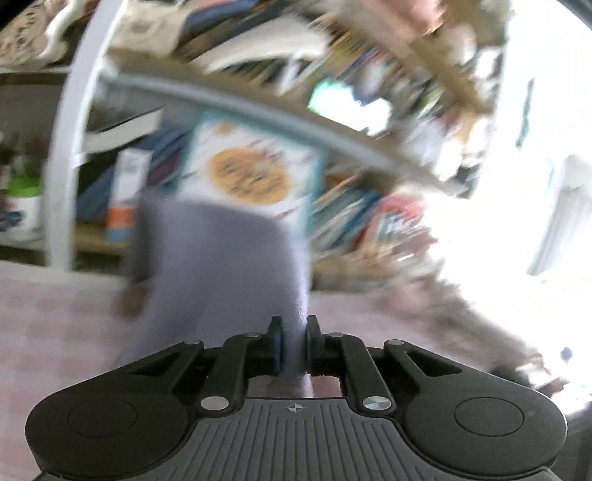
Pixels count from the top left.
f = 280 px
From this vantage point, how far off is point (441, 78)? 0.559 m
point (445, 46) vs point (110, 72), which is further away point (445, 46)
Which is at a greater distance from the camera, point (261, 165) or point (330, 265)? point (330, 265)
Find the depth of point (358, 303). 0.564 m
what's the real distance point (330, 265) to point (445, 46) 0.621 m
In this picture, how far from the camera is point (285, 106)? 0.423 m
